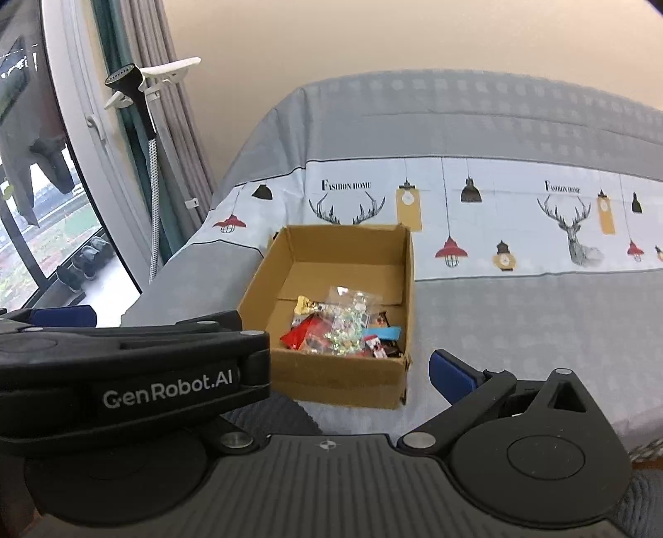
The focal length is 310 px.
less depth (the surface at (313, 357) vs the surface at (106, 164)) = surface at (313, 357)
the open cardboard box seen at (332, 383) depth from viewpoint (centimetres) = 43.9
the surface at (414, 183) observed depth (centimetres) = 71.5
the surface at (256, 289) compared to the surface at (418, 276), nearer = surface at (256, 289)
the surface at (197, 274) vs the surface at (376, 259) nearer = surface at (197, 274)
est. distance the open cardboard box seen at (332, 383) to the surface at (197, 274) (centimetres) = 31.7
